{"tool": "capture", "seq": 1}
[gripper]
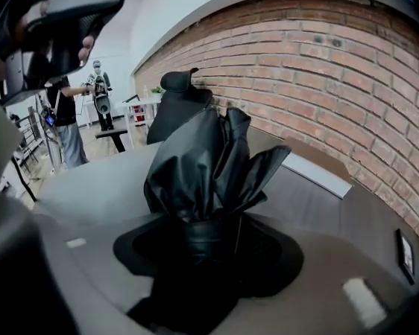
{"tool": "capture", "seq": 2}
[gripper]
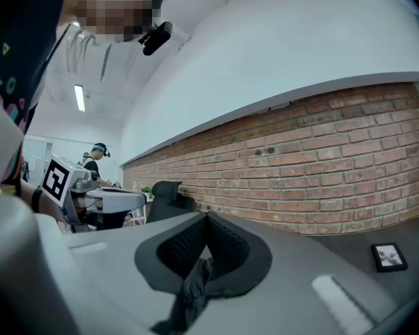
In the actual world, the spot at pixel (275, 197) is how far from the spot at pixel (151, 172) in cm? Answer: Approx. 159.0 cm
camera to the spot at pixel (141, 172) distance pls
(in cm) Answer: Approx. 185.4 cm
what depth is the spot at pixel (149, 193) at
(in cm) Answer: Approx. 145.9 cm
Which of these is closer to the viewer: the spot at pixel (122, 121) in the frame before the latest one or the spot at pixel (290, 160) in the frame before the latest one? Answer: The spot at pixel (290, 160) in the frame before the latest one
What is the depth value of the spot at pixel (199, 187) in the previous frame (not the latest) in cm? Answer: Approx. 7.7 cm
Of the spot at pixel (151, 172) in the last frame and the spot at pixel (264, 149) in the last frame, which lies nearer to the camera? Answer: The spot at pixel (264, 149) in the last frame
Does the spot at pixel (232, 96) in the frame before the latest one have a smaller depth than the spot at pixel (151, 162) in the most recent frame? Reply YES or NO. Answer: YES
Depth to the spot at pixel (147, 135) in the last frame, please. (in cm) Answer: Approx. 136.4 cm
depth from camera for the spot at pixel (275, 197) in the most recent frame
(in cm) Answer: Approx. 55.0 cm
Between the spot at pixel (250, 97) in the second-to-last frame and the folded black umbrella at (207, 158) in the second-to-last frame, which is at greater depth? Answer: The spot at pixel (250, 97) in the second-to-last frame
